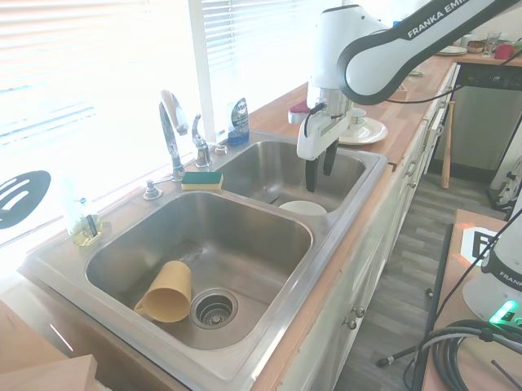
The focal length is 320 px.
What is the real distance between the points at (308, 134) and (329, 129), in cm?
7.8
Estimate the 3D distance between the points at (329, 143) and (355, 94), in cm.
18.1
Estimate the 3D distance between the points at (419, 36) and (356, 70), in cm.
9.0
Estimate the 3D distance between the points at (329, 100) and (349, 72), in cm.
12.1
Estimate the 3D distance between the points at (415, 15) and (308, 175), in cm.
34.6
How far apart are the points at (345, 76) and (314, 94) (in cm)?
12.8
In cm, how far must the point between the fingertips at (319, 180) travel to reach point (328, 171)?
4.1
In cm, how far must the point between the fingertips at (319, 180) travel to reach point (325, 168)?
4.3
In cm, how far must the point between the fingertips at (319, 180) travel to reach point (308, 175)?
6.5
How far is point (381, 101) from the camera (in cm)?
50.3
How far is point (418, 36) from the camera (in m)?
0.437
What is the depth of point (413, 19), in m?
0.434
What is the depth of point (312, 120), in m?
0.602
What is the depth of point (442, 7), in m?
0.416
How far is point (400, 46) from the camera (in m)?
0.450
